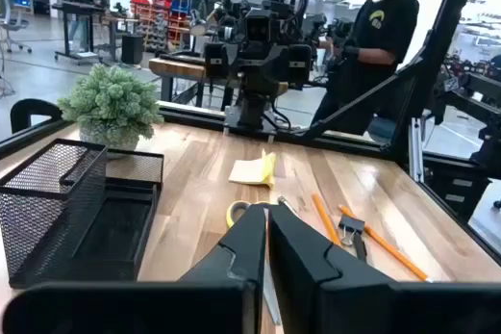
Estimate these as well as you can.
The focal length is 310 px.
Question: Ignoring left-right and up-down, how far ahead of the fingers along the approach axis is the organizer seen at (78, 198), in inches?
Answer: 5.9

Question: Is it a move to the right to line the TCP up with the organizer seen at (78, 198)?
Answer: no

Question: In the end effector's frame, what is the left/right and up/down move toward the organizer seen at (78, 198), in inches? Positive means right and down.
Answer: (-6.2, 2.6)

